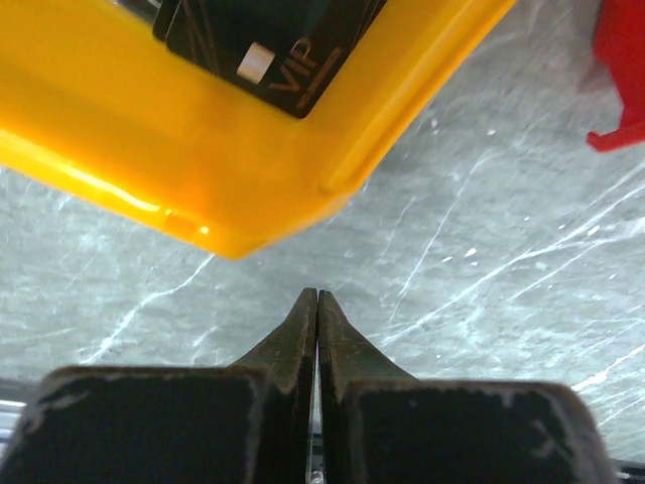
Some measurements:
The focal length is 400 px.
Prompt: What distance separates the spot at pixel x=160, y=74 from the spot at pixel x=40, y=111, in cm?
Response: Somewhere around 4.2 centimeters.

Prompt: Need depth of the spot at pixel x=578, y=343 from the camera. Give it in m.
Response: That's 0.289 meters.

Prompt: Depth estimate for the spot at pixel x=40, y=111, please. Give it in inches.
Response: I'd estimate 3.1 inches.

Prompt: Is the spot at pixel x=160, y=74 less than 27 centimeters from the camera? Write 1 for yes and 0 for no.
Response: 1

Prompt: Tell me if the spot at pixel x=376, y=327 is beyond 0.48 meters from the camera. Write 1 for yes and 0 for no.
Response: 0

